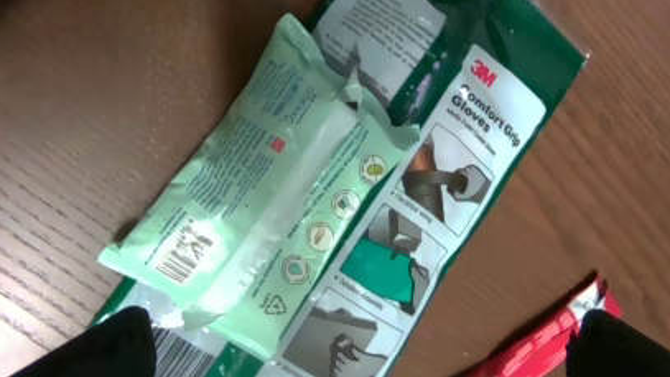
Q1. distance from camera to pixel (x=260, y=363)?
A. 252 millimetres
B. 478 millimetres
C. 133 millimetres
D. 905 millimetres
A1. A

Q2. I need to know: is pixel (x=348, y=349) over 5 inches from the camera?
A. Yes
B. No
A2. A

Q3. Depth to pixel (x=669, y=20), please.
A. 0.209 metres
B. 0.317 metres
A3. B

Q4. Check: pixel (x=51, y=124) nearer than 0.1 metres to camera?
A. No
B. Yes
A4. A

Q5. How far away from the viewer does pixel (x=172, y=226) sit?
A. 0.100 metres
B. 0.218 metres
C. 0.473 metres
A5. B

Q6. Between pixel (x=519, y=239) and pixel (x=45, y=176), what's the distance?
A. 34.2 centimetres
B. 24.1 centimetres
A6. B

